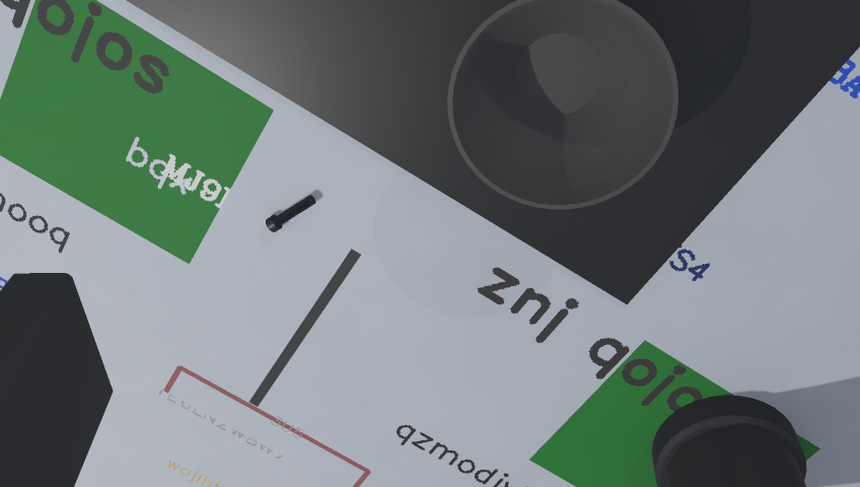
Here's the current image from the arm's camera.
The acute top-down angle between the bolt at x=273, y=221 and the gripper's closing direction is 34 degrees.
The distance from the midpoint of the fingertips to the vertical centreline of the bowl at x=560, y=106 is 6.6cm.
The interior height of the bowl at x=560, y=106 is 5.0cm.
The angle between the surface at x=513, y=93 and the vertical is 38 degrees.
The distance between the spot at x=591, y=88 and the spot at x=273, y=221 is 19.6cm.
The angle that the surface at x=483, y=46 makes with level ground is 64 degrees.
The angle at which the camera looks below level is 61 degrees.
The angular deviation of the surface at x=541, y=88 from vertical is 90 degrees.
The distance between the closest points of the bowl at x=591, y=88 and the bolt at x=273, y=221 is 11.3cm.
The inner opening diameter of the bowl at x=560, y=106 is 10.0cm.
